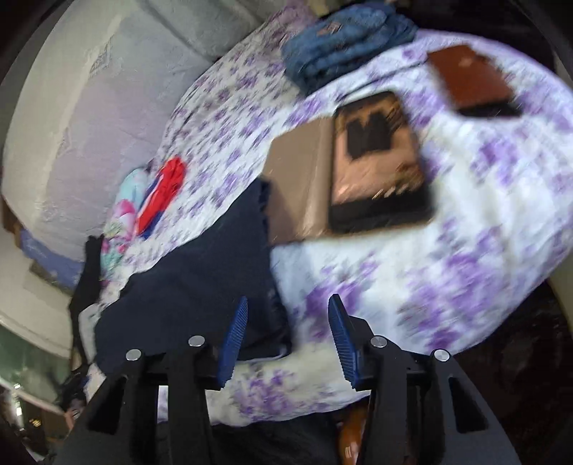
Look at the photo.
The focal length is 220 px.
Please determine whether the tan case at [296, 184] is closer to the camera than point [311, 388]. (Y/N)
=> N
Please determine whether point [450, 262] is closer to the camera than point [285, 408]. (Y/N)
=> Y
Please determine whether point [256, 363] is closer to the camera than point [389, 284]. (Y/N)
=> N
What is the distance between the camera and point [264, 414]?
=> Around 134 mm
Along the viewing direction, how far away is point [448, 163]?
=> Around 117 mm
